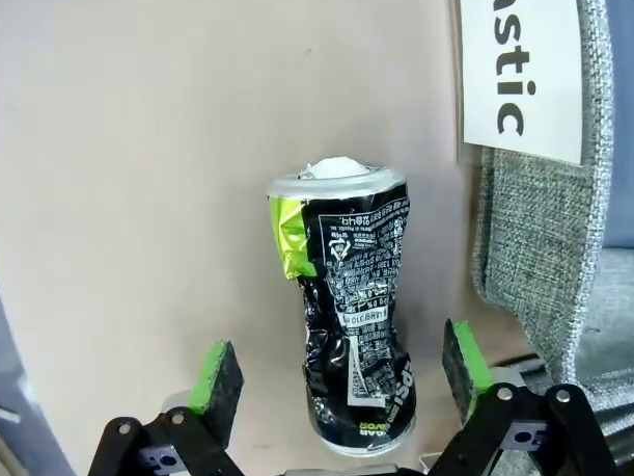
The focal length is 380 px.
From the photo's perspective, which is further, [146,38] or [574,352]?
[146,38]

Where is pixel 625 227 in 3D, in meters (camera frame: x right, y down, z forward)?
(0.185, -0.007, 0.172)

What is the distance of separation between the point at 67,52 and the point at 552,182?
0.239 meters

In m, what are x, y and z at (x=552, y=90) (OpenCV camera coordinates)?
(0.078, -0.049, 0.101)

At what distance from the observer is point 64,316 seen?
199mm

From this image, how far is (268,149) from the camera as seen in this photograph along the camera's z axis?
0.567 feet

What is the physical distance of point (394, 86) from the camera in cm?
16.5

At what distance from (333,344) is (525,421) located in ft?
0.275

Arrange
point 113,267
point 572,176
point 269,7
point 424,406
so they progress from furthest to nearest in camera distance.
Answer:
point 424,406, point 113,267, point 269,7, point 572,176

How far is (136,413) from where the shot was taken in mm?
217

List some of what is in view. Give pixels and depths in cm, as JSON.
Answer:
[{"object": "dark can", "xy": [350, 288], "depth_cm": 14.1}]

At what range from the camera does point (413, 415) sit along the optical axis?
0.540 feet

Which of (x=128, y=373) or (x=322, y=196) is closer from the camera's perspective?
(x=322, y=196)

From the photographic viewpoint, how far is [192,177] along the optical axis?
0.177m

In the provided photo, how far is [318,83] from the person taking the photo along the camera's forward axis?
0.165 m

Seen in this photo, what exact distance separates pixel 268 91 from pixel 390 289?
10.4cm

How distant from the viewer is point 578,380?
0.368 feet

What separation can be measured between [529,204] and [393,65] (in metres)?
0.088
